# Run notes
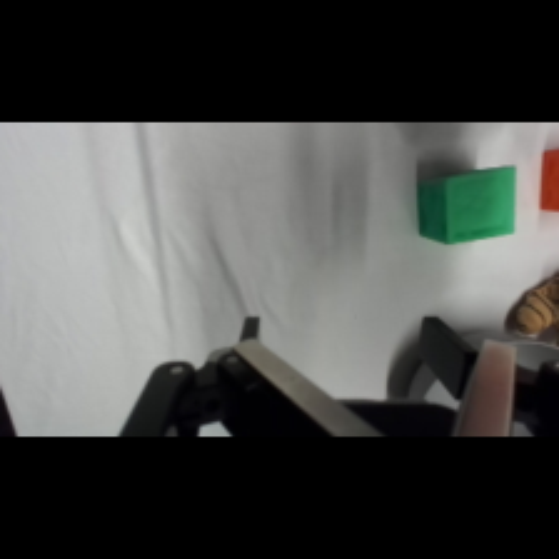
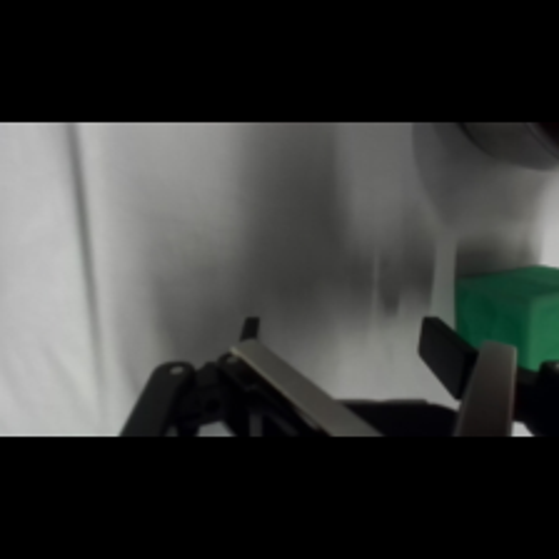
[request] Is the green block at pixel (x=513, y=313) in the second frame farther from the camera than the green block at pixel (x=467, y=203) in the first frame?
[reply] No
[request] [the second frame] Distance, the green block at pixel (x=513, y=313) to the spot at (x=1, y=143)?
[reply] 271mm
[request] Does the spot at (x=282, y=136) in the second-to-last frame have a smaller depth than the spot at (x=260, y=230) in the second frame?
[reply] No
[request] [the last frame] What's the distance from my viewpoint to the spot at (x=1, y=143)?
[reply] 155mm
